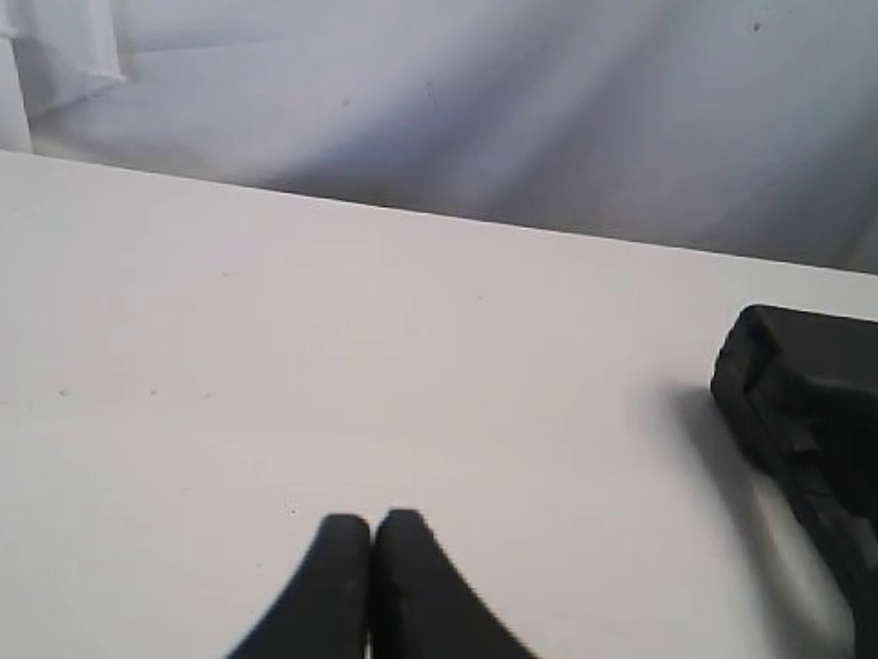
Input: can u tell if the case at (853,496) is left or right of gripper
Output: right
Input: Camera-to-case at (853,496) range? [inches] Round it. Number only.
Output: 16
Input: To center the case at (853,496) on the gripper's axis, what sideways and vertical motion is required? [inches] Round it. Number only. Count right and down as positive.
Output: [9, 5]
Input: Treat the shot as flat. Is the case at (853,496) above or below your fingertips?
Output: above
